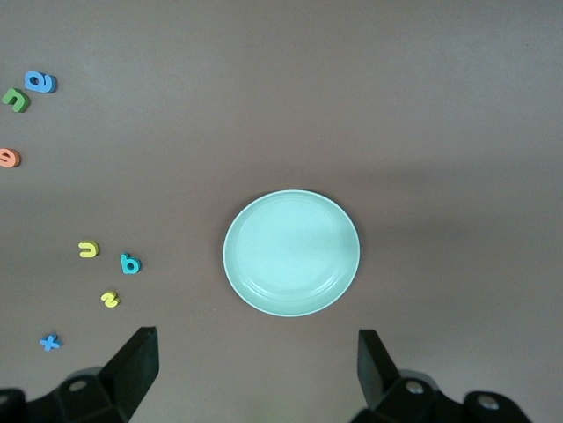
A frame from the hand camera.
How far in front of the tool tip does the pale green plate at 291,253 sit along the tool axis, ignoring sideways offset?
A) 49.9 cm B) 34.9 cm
B)
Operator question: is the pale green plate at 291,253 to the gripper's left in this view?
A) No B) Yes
A)
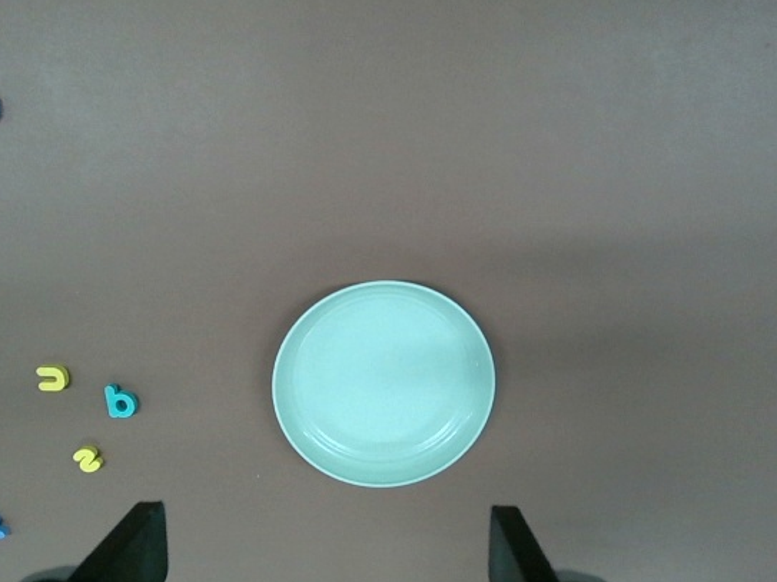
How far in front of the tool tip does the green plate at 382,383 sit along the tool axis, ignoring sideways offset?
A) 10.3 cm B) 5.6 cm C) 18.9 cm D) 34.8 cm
D)
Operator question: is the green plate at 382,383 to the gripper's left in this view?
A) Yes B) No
B)
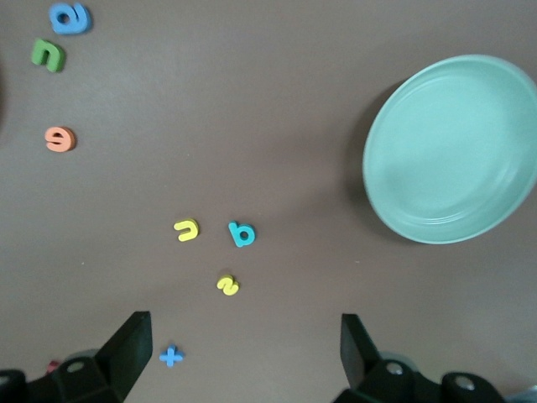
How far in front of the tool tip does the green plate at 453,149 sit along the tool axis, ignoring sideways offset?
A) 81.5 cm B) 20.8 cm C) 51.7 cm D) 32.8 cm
B)
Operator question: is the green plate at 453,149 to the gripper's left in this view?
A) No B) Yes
A)
